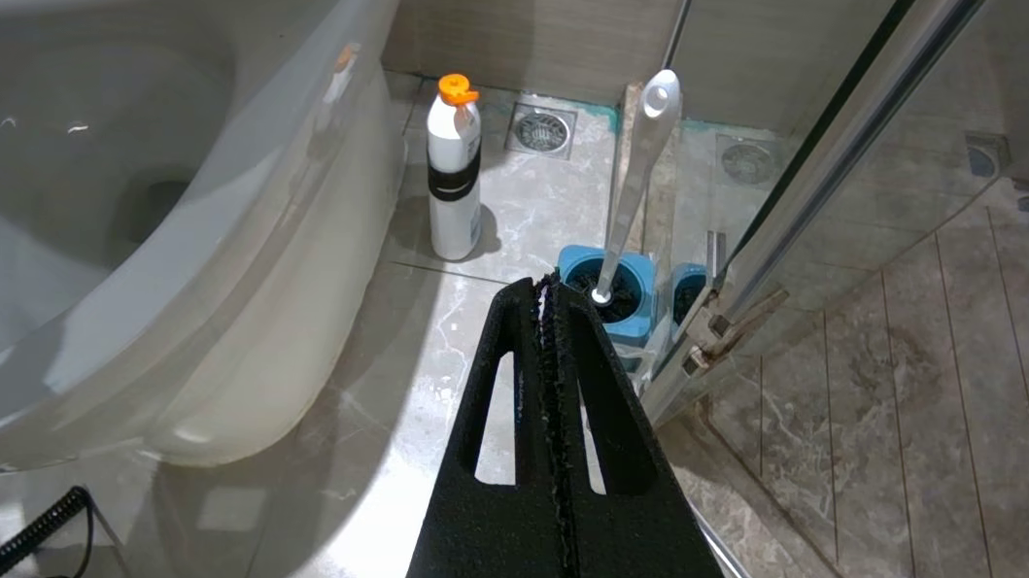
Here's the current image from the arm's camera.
- open gripper how much for the white bottle (inches)? Number only.
= 2.2
